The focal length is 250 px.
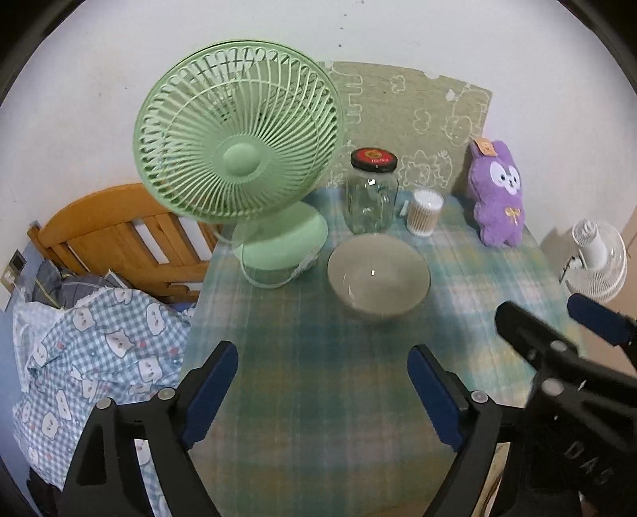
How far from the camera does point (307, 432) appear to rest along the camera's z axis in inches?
9.34

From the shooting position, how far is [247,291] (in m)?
0.36

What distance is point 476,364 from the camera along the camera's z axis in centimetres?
27.1

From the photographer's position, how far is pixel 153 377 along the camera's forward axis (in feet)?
1.53

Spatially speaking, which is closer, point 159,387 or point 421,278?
point 421,278

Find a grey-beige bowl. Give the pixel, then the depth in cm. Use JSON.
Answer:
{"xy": [378, 273], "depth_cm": 33.3}

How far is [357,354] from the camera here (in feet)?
0.97

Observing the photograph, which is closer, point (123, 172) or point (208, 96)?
point (208, 96)

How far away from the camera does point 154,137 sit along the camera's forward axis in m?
0.16

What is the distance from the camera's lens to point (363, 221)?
1.280 feet

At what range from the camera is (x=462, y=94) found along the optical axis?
30.2cm

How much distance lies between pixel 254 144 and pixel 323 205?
0.30 m

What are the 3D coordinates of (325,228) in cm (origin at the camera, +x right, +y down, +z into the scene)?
(0.7, -8.6, 42.6)

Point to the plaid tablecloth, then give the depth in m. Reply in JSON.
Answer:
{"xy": [318, 398], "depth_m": 0.263}

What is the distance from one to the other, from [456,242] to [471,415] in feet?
1.36

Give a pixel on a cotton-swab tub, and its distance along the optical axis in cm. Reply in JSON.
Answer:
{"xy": [425, 212], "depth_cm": 37.7}

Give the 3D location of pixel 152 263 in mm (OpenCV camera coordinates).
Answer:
(-521, -44, 627)

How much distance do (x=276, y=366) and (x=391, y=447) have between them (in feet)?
0.56

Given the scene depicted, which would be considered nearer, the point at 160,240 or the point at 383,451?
the point at 383,451

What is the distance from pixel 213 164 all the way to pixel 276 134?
62mm

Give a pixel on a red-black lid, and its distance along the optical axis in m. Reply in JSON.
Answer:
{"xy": [374, 158], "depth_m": 0.324}

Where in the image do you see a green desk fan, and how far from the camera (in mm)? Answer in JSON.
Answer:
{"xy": [239, 159], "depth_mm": 188}

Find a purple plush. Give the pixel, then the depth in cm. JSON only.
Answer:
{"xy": [498, 195], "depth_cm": 35.5}
